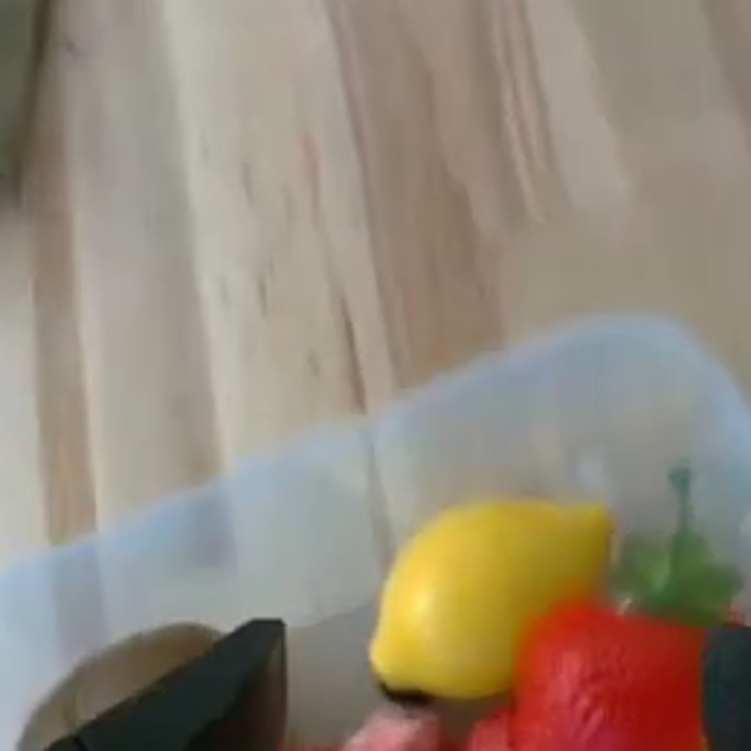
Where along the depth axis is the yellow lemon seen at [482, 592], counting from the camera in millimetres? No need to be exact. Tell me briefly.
The distance from the camera to the yellow lemon seen at [482, 592] is 201 millimeters.
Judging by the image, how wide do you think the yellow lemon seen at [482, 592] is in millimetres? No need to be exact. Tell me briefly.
The yellow lemon seen at [482, 592] has a width of 32 millimeters.
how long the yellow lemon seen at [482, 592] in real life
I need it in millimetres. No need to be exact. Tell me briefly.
Lengthwise, the yellow lemon seen at [482, 592] comes in at around 54 millimeters.
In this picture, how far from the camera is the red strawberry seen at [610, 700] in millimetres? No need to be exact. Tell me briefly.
The distance between the lens and the red strawberry seen at [610, 700] is 184 millimeters.
